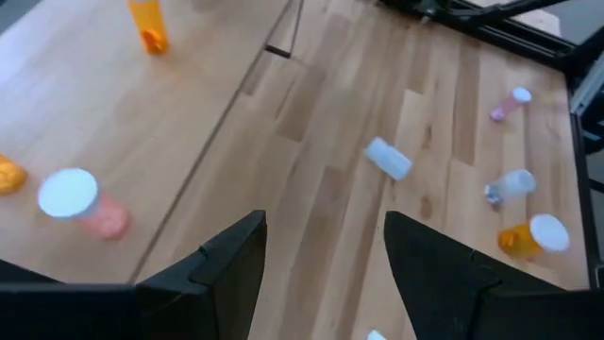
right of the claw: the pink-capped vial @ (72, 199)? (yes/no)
No
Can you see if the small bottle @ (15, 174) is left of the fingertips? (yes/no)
Yes
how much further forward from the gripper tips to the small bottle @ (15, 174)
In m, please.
~0.092 m
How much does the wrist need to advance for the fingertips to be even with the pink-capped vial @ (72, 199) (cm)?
~4.2 cm
